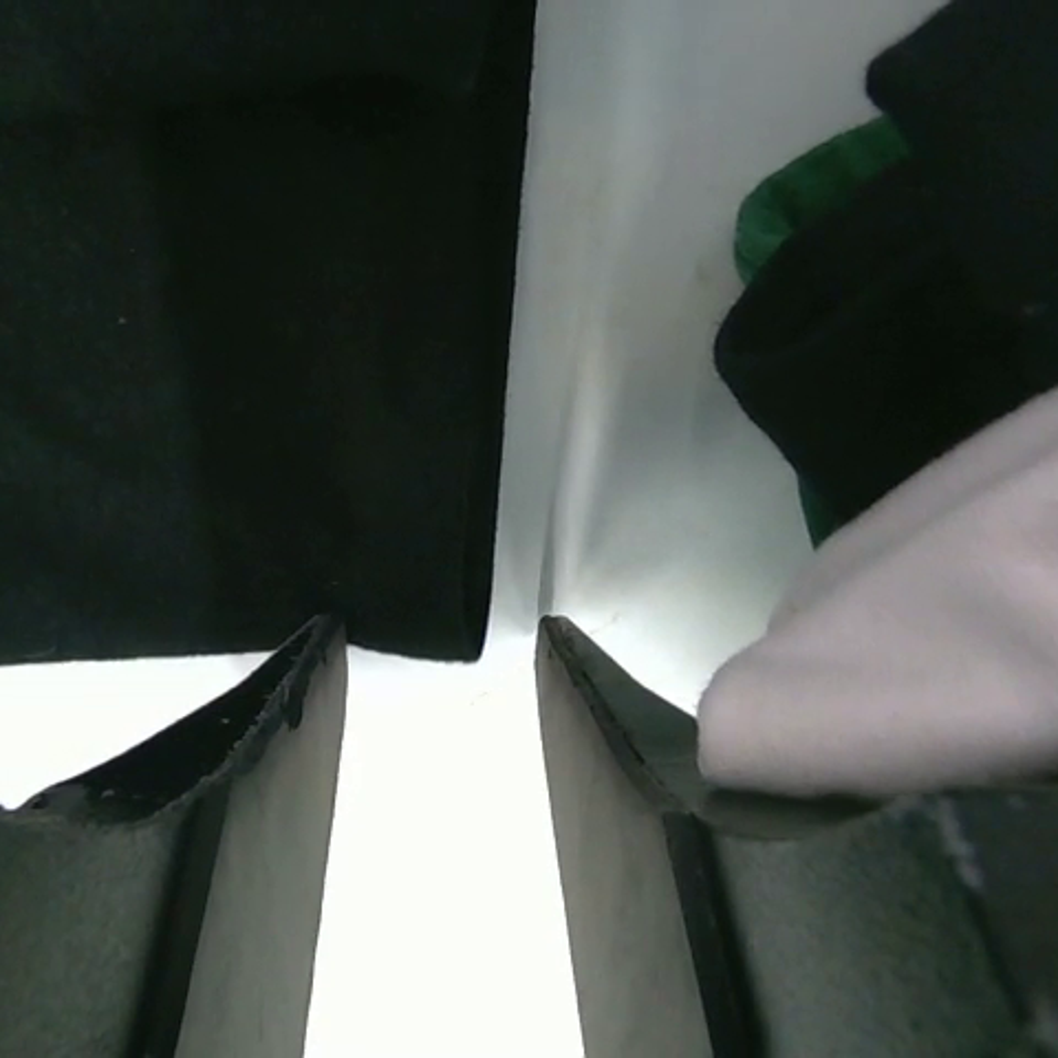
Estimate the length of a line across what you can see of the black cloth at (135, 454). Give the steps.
Real size ≈ 8.3 cm
Opposite edges: (123, 114), (143, 653)
Size in pixels = √((143 - 123)² + (653 - 114)²) = 539 px
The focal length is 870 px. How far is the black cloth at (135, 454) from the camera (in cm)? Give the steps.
Distance = focal length × real size / size in pixels = 870 × 8.3 / 539 = 13.4 cm
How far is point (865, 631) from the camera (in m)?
0.070
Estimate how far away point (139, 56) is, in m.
0.099
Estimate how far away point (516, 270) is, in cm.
12.3
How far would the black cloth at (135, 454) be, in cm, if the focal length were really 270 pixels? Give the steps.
Distance = focal length × real size / size in pixels = 270 × 8.3 / 539 = 4.2 cm
